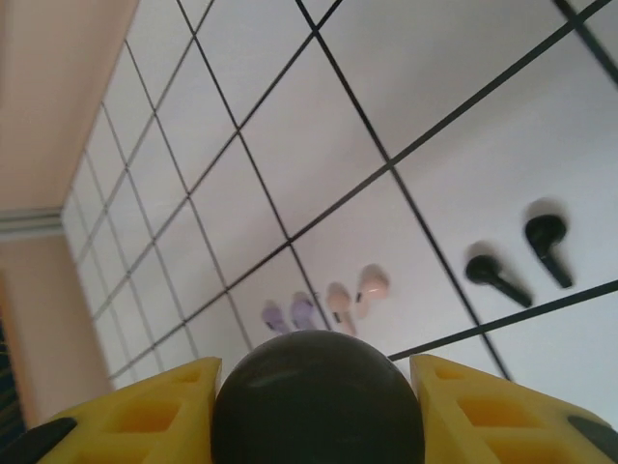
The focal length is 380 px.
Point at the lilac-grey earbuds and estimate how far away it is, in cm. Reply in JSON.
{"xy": [302, 309], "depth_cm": 27.5}
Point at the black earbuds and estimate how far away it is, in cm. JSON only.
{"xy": [492, 274], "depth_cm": 17.7}
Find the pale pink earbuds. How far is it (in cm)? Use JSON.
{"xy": [372, 282], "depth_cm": 23.6}
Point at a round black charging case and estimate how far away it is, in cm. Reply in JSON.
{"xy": [319, 395], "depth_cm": 7.8}
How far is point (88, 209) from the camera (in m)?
0.574
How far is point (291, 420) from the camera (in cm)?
7.8
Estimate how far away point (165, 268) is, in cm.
42.4
